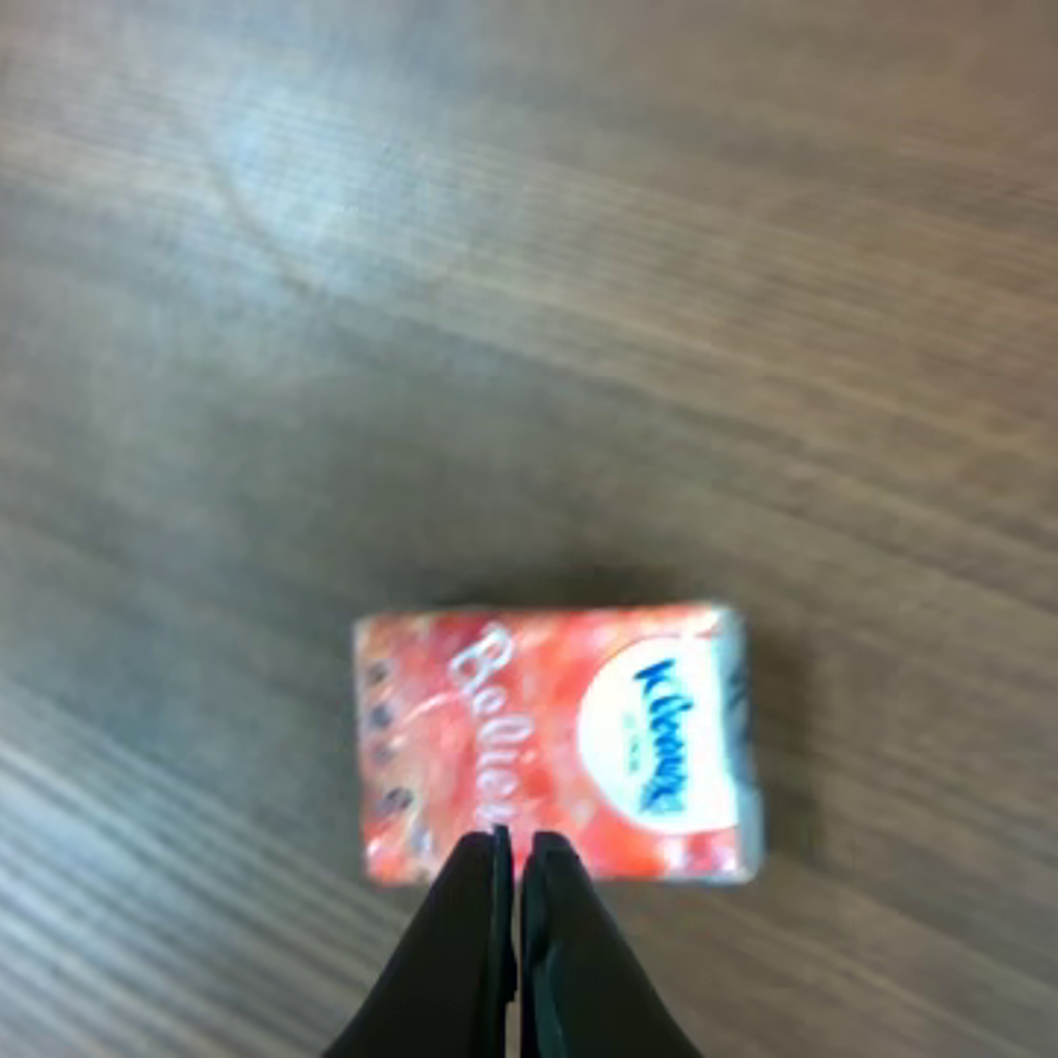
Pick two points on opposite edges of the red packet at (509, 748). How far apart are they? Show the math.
True span ≈ 7.2 cm
Endpoints: (359, 754), (743, 741)
Span in pixels = √((743 - 359)² + (754 - 741)²) = 384 px
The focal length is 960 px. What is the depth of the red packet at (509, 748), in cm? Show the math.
Distance from the camera = focal length · true span / span in pixels = 960 · 7.2 / 384 = 18.0 cm
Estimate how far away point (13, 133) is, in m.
0.249
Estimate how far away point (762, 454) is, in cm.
19.4
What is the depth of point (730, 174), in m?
0.199
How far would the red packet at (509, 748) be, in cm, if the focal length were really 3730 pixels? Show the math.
Distance from the camera = focal length · true span / span in pixels = 3730 · 7.2 / 384 = 69.9 cm
